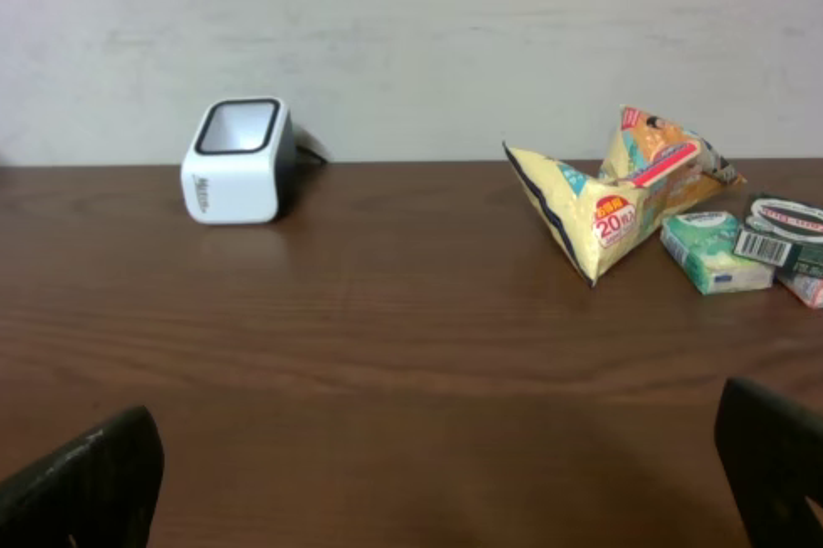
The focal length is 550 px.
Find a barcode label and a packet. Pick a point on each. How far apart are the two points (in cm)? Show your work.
Barcode label: at (761, 247), depth ≈ 37.3 cm
Packet: at (699, 236), depth ≈ 40.8 cm
Difference in the image plane ≈ 2.7 cm
Depth difference = 40.8 − 37.3 = 3.5 cm
Straight-line distance = √(difference in the image plane² + depth difference²) = √(2.7² + 3.5²) = 4.4 cm
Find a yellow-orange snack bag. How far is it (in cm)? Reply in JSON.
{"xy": [665, 170], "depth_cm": 43.1}
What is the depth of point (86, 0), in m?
0.56
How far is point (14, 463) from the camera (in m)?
0.30
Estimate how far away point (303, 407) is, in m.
0.32
